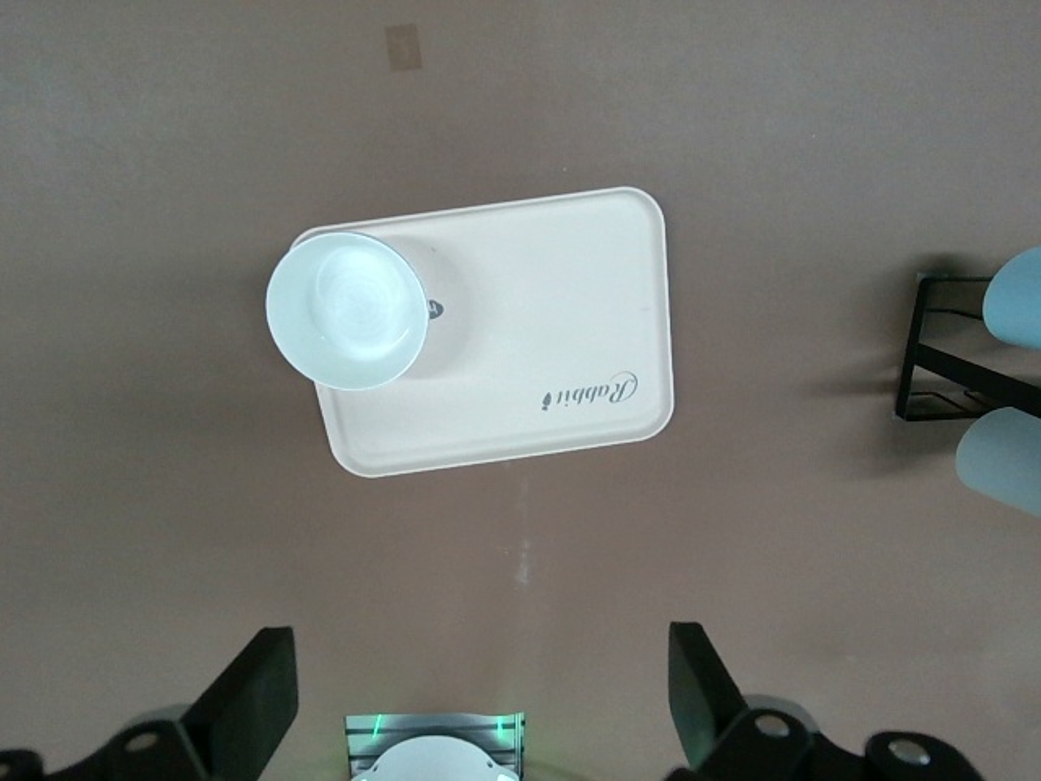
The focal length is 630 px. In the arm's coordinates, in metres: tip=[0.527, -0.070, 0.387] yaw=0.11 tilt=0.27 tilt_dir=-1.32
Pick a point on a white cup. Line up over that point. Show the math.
White cup: at (348, 309)
Where the gripper would land: (493, 308)
Offset right in the image ≈ -0.116 m
Offset up in the image ≈ 0.007 m
Image right, in the arm's axes = (cos(yaw), sin(yaw)) = (cos(0.11), sin(0.11)) = (0.994, 0.110)
Image up, in the arm's axes = (-sin(yaw), cos(yaw)) = (-0.110, 0.994)
Move = offset right * image right + offset up * image up = -0.116 * (0.994, 0.110) + 0.007 * (-0.110, 0.994) = (-0.116, -0.006) m
Target = tip + move = (0.527, -0.070) + (-0.116, -0.006) = (0.411, -0.076) m
Distance to move = sqrt((-0.116)^2 + (-0.006)^2) = 0.116 m
Lined up before the move (within 0.02 m)? 0.116 >= 0.02, so no
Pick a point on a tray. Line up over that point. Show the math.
Tray: at (555, 326)
Where the gripper would land: (493, 308)
Offset right in the image ≈ 0.053 m
Offset up in the image ≈ -0.016 m
Image right, in the arm's axes = (cos(yaw), sin(yaw)) = (cos(0.11), sin(0.11)) = (0.994, 0.110)
Image up, in the arm's axes = (-sin(yaw), cos(yaw)) = (-0.110, 0.994)
Move = offset right * image right + offset up * image up = 0.053 * (0.994, 0.110) + (-0.016) * (-0.110, 0.994) = (0.054, -0.010) m
Target = tip + move = (0.527, -0.070) + (0.054, -0.010) = (0.581, -0.080) m
Distance to move = sqrt(0.054^2 + (-0.010)^2) = 0.055 m
Lined up before the move (within 0.02 m)? 0.055 >= 0.02, so no
